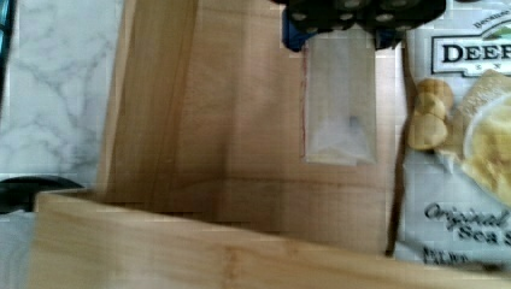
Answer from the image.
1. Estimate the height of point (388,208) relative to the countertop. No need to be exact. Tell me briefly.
Measured up from the countertop, point (388,208) is at 3 centimeters.
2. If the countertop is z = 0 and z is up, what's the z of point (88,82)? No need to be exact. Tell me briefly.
Measured up from the countertop, point (88,82) is at 0 centimeters.
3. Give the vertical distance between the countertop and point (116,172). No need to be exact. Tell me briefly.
Measured up from the countertop, point (116,172) is at 11 centimeters.
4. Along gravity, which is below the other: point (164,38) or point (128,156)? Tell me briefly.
Of point (164,38) and point (128,156), point (164,38) is lower.
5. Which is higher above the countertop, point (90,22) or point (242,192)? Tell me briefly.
The one that's higher is point (242,192).
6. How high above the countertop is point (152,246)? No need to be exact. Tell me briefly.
Measured up from the countertop, point (152,246) is at 13 centimeters.
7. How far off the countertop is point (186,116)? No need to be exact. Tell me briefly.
Point (186,116) is 3 centimeters above the countertop.
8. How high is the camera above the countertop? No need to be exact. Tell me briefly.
The lens's height over the countertop is 31 centimeters.
